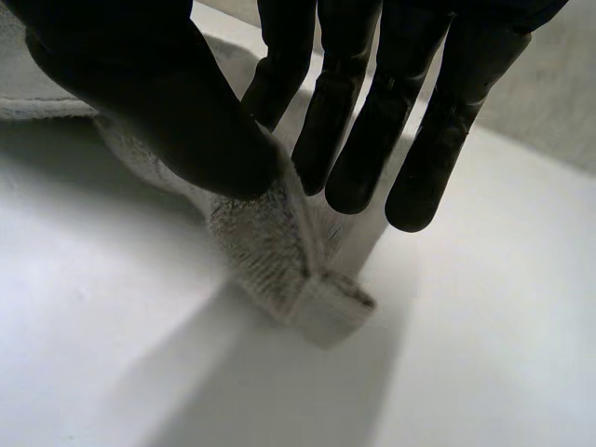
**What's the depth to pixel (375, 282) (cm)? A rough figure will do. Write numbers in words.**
Twenty-two centimetres

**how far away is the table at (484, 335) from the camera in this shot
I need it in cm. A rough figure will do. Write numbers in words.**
Twenty-one centimetres

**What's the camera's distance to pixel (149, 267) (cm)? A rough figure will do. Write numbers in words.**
Eighteen centimetres

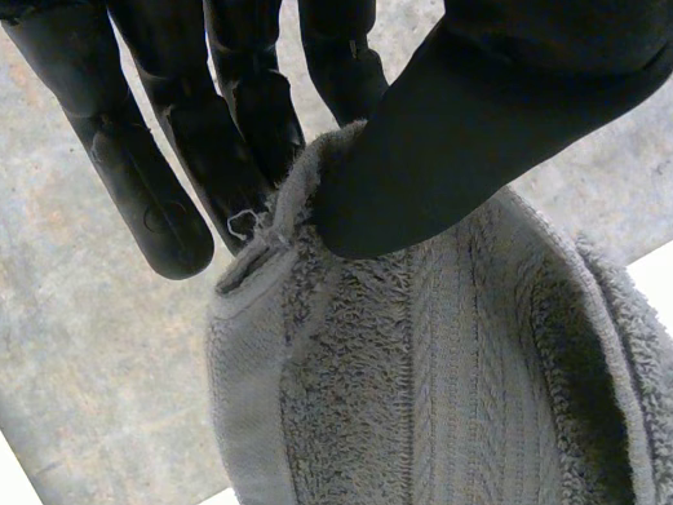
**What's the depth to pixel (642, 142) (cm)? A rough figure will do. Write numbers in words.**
Seventy-eight centimetres

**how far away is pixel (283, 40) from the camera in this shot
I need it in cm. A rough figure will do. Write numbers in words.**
Sixty-nine centimetres

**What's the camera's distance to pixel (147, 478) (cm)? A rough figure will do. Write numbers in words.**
Sixty-four centimetres

